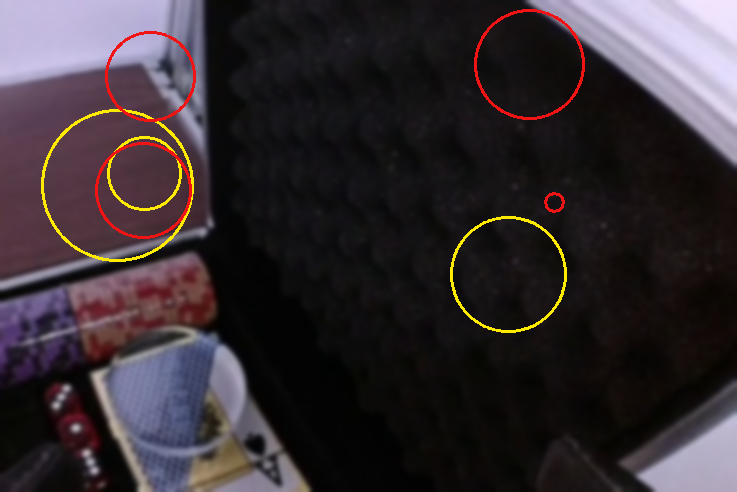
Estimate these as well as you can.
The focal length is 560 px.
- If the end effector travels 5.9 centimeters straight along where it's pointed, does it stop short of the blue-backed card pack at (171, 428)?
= yes
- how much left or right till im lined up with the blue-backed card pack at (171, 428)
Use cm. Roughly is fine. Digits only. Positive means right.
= -6
